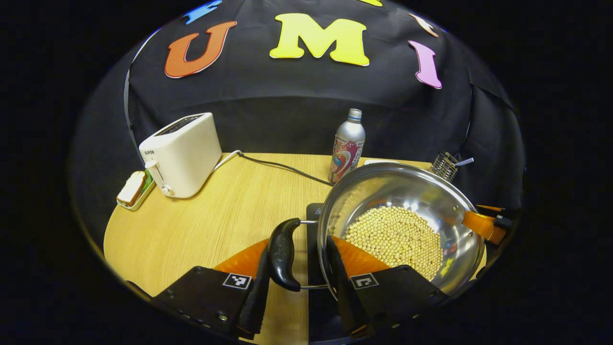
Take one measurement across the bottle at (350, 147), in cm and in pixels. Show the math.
True size ≈ 5.8 cm
Edges: (334, 143), (362, 150)
Size in the image = √((362 − 334)² + (150 − 143)²) = 29 px
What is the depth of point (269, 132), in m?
0.530
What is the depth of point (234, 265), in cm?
8.2
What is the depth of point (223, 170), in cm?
36.8
